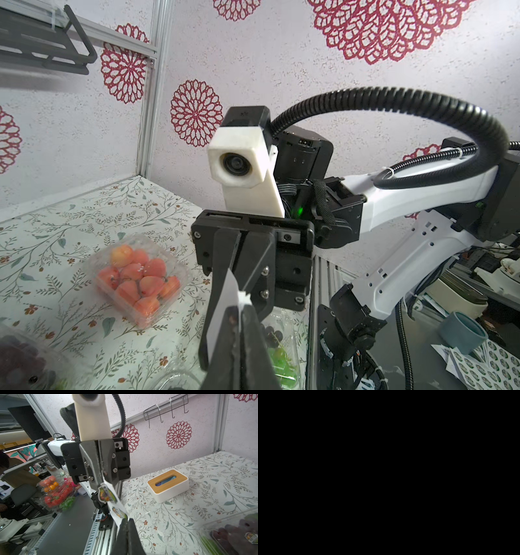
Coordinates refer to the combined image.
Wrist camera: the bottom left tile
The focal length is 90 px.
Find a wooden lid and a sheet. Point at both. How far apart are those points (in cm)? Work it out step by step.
Wooden lid: at (167, 484), depth ≈ 44.2 cm
Sheet: at (110, 500), depth ≈ 8.7 cm
Difference across the image ≈ 21.3 cm
Depth difference = 44.2 − 8.7 = 35.5 cm
Distance = √(difference across the image² + depth difference²) = √(21.3² + 35.5²) = 41.4 cm
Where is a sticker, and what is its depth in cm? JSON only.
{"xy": [120, 514], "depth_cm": 9.3}
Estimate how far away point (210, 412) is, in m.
0.561
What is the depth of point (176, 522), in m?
0.352
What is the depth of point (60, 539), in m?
0.487
